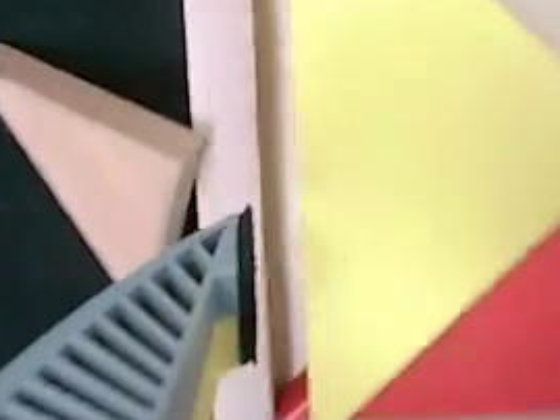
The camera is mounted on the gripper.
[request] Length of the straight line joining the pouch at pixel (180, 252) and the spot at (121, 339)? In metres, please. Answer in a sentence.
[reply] This photo doesn't show any pouch.
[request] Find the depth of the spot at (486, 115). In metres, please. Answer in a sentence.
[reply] Judging by eye, the spot at (486, 115) is 0.143 m from the camera.
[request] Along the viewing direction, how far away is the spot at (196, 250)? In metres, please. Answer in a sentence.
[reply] In this image, the depth of the spot at (196, 250) is roughly 0.118 m.
